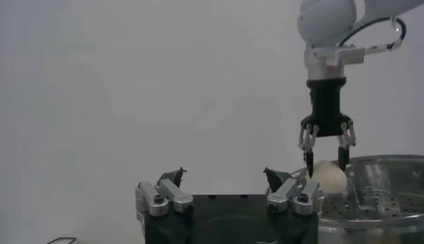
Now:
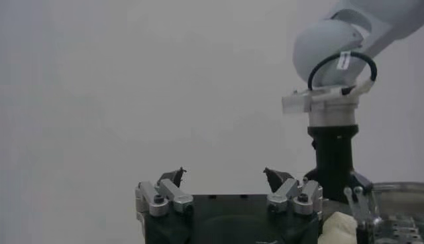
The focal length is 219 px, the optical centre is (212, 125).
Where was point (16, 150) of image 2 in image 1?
[9, 125]
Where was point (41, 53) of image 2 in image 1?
[29, 24]
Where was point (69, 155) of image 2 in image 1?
[63, 130]
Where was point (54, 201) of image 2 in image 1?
[50, 175]
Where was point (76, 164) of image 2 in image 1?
[71, 139]
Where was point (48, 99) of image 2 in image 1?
[39, 73]
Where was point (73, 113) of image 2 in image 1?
[65, 88]
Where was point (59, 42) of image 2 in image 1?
[48, 13]
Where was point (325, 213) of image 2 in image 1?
hidden
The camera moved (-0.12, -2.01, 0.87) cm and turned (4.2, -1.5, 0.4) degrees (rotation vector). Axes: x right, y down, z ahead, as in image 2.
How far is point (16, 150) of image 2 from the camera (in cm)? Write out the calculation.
In image 1: (9, 125)
Lens distortion: small
Corrected for the turn = (9, 125) rotated by (-4.2, 1.5, -0.4) degrees = (19, 142)
Shift in y = 142 - 150 = -8 px, too small to triangulate
Estimated depth ≈ 54.3 cm
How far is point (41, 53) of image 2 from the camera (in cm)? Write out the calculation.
In image 1: (29, 24)
Lens distortion: small
Corrected for the turn = (29, 24) rotated by (-4.2, 1.5, -0.4) degrees = (43, 46)
Shift in y = 46 - 53 = -7 px, too small to triangulate
Estimated depth ≈ 55.2 cm
